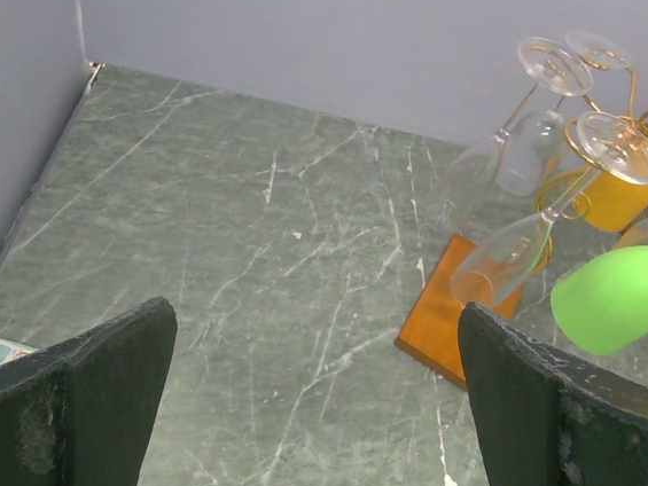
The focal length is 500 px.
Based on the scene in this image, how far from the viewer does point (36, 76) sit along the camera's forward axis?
1.994 feet

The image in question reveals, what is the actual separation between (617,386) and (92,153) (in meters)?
0.70

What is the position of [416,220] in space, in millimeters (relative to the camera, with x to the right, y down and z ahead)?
(140, -34, 744)

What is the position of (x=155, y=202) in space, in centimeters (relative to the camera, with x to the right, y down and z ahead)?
(-21.7, -5.3, 64.4)

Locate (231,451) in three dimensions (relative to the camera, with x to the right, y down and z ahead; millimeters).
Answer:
(-92, 206, 489)

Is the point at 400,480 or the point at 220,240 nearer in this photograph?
the point at 400,480

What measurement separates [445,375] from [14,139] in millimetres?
578

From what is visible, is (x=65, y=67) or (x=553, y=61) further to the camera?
(x=65, y=67)

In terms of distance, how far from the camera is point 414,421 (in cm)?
55.5

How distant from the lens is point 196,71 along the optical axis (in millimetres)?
794

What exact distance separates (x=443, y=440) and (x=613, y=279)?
0.26 m

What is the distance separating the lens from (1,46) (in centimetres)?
51.5

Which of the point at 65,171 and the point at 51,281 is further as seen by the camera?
the point at 65,171

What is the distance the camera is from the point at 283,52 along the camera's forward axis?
2.507ft

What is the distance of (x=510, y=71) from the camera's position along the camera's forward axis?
0.77m

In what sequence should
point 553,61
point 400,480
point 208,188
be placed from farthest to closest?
point 208,188, point 400,480, point 553,61

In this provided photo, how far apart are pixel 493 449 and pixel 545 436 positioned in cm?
3.1

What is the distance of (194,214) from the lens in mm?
648

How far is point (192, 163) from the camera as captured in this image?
69.9 centimetres

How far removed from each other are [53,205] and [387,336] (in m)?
0.44

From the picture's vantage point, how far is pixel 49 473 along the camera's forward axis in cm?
8.4

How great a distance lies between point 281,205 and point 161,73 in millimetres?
312

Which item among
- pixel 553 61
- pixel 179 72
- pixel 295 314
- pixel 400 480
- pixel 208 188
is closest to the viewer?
pixel 553 61
